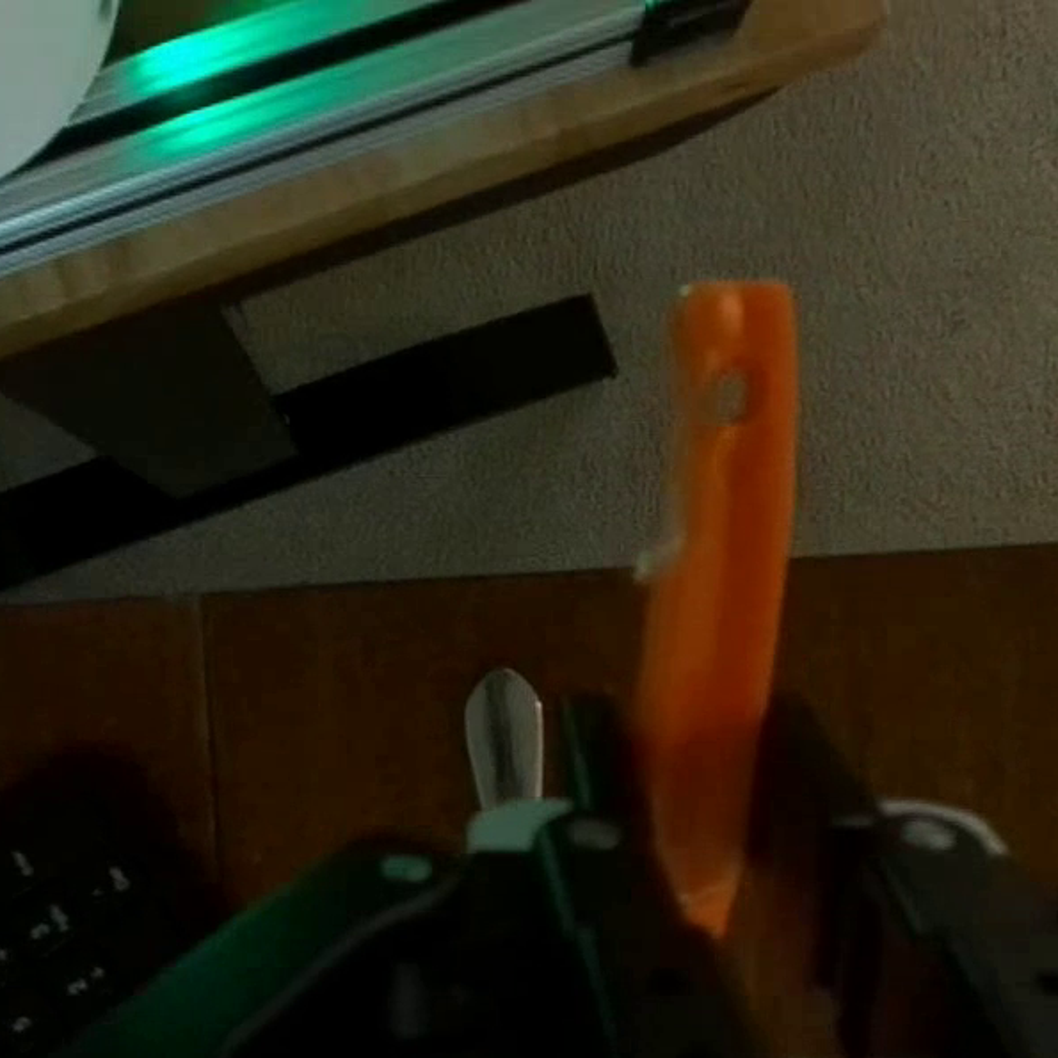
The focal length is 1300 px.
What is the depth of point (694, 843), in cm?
16.1
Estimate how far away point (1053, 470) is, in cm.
119.3
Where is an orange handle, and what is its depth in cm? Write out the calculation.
Pixel: (721, 584)
Edges: (650, 599), (780, 612)
Size in pixels = √((780 − 650)² + (612 − 599)²) = 131 px
Real size ≈ 1.6 cm
Depth = focal length × real size ÷ size in pixels = 1300 × 1.6 ÷ 131 = 15.9 cm
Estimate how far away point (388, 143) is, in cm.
43.2
